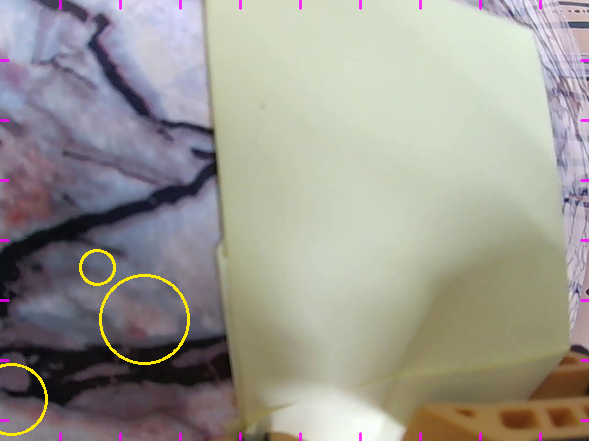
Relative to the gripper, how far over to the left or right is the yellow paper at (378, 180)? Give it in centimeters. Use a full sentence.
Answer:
Laterally, the yellow paper at (378, 180) lies away from the gripper tips by 3.8 centimetres right.
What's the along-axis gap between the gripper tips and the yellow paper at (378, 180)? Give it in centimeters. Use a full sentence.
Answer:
Counting only the direction the gripper points, the yellow paper at (378, 180) is ahead of the jaw tips by 2.7 centimetres.
